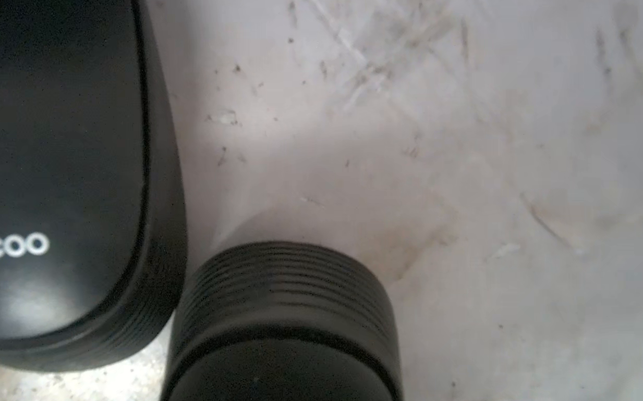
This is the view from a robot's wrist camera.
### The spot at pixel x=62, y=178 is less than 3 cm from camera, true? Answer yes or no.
no

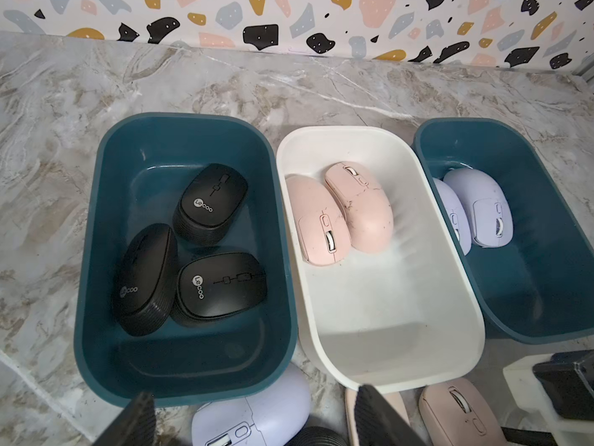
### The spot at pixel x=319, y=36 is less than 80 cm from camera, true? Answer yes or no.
yes

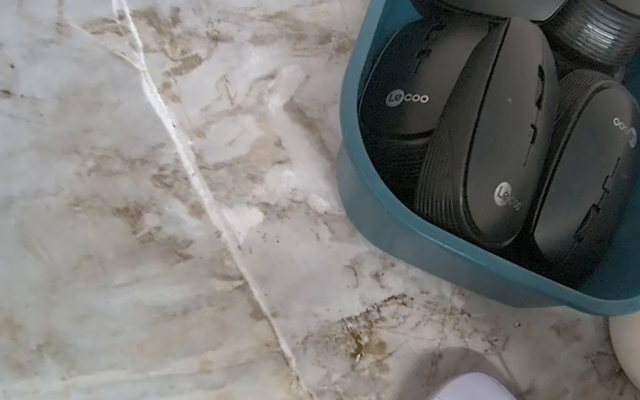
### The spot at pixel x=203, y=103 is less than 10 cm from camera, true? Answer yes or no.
no

